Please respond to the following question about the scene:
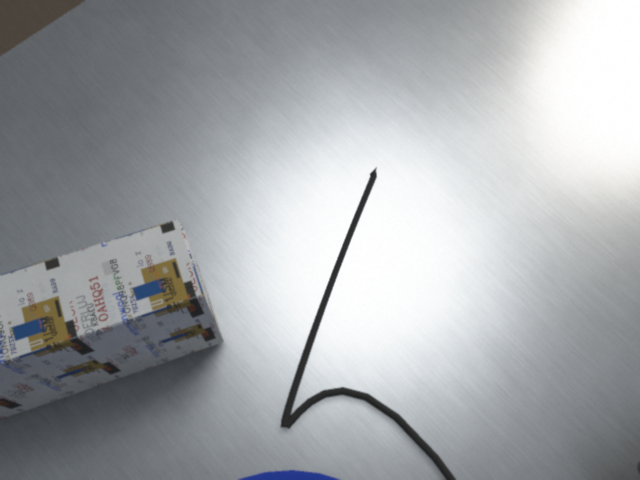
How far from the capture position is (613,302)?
16.34 inches

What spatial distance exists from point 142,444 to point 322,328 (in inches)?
4.68

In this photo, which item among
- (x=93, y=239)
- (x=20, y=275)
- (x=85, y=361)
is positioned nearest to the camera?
(x=20, y=275)

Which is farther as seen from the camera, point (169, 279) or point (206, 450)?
point (206, 450)

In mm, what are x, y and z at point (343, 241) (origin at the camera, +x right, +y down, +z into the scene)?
(14, 1, 419)

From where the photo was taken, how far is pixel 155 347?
0.356m

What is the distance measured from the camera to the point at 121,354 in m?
0.346

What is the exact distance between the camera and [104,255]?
0.313 meters

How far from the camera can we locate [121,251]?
314 mm

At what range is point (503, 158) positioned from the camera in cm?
44.7

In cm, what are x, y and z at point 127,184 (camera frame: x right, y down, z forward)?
(-12.1, -3.5, 43.1)

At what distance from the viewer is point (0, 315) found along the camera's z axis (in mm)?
301

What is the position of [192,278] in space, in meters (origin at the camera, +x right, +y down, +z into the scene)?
(-0.058, 0.017, 0.310)

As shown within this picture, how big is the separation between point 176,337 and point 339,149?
167 mm

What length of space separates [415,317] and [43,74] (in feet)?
0.957

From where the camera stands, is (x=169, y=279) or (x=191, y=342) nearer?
(x=169, y=279)

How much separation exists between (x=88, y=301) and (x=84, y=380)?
0.081 m

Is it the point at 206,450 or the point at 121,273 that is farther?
the point at 206,450

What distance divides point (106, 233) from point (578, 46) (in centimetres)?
34.4

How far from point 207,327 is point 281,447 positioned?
8.1 cm

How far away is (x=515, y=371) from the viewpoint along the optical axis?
0.398 metres

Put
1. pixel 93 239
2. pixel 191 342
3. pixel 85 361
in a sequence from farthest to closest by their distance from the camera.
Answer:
pixel 93 239 > pixel 191 342 > pixel 85 361

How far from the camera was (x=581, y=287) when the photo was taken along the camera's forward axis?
0.418 meters
